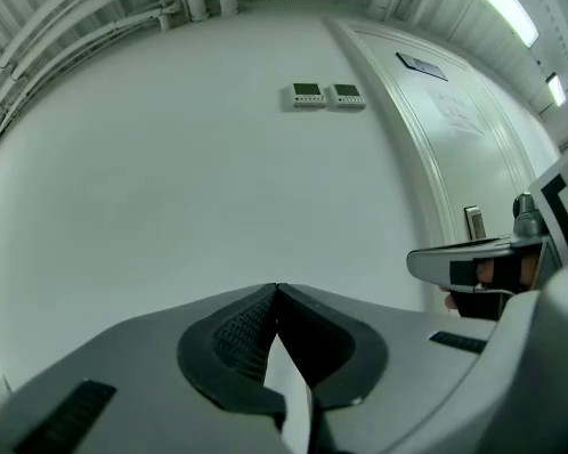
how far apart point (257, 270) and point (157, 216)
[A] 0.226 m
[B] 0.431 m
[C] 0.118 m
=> [A]
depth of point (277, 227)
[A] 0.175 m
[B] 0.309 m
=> [B]
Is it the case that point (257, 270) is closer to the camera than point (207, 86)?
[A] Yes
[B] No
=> [A]
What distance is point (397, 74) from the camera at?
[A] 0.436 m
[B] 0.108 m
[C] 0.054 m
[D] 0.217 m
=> [A]
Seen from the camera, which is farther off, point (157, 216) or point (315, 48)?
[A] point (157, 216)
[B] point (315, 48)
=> [B]
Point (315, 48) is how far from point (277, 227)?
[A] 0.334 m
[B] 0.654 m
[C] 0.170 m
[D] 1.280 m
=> [B]
